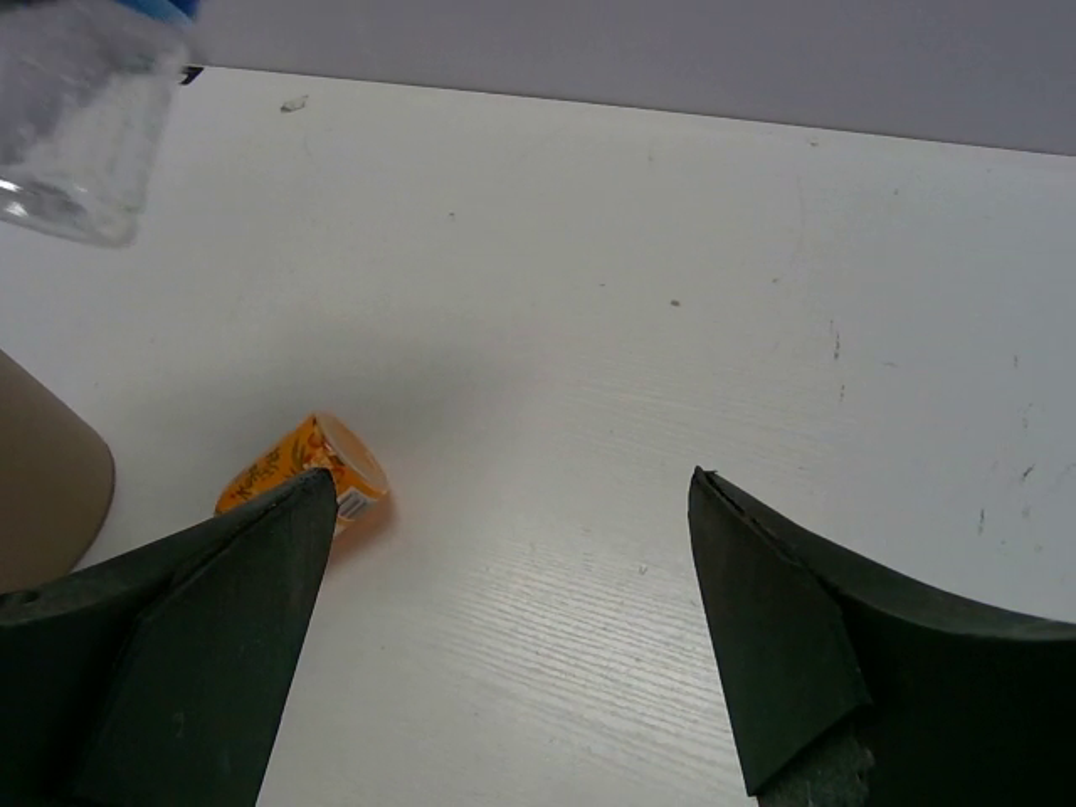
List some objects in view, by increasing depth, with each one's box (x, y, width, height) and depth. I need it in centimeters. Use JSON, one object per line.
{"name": "orange cylindrical container", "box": [215, 412, 173, 121], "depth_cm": 35.4}
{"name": "beige rounded object", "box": [0, 351, 114, 242], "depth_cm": 40.4}

